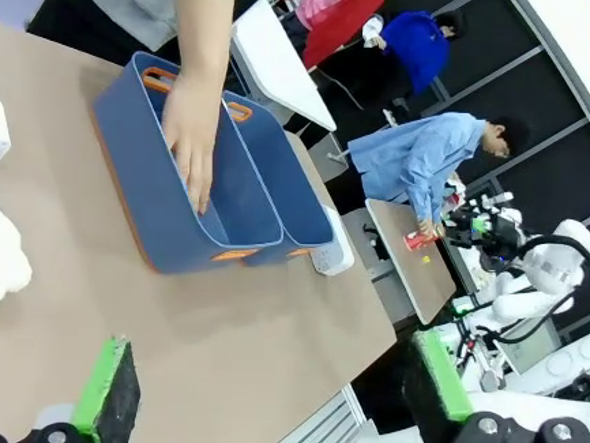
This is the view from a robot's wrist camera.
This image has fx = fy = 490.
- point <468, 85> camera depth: 472 cm
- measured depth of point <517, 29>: 440 cm
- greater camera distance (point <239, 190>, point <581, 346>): point <581, 346>
